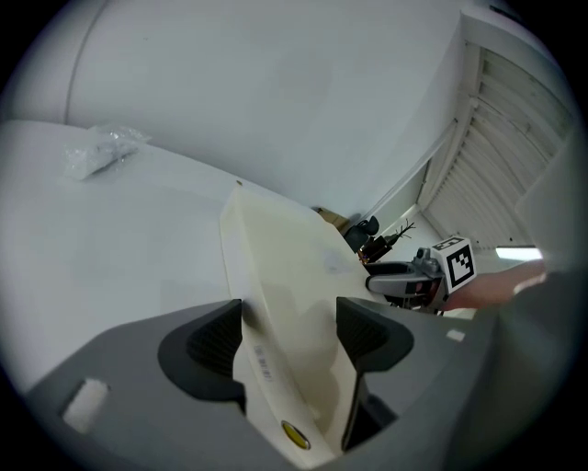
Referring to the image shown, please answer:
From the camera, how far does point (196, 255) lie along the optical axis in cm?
14.7

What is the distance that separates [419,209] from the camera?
360.5 cm

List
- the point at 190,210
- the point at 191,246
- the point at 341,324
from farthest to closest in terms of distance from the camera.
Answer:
the point at 190,210 → the point at 191,246 → the point at 341,324

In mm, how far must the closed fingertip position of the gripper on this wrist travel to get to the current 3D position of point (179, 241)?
157

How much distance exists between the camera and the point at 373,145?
1.926ft

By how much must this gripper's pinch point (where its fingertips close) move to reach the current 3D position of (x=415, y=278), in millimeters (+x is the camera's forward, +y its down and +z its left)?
(57, 15, -180)

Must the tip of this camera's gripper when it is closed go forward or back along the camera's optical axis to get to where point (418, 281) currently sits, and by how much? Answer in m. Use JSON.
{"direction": "forward", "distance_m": 0.052}

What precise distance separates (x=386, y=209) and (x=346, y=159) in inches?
69.69

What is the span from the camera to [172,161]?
20.5 cm

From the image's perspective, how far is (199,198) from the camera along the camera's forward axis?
20.6 cm

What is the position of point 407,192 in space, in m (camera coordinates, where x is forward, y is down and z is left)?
(2.017, -0.741, -2.045)

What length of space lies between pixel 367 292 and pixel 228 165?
0.44m

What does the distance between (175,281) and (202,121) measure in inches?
13.23

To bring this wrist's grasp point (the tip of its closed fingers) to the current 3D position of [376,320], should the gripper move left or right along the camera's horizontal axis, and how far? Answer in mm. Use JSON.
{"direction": "right", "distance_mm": 31}

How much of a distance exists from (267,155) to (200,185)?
0.797 feet

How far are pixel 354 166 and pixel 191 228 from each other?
0.75 meters

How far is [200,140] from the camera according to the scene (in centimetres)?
25.9

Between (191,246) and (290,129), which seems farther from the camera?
(290,129)

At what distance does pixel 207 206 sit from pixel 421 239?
5.60 metres

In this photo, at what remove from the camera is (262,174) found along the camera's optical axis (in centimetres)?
42.8

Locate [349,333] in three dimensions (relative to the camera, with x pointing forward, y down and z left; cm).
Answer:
(7.1, 6.1, -3.5)

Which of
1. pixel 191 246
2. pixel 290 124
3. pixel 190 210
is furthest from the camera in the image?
pixel 290 124

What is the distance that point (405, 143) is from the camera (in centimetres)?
70.3

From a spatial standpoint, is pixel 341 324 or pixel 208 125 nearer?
pixel 341 324

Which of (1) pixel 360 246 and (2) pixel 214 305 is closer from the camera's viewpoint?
(2) pixel 214 305

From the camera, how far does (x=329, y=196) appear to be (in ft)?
2.44

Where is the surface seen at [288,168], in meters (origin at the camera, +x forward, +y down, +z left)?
(0.462, -0.230, 0.018)
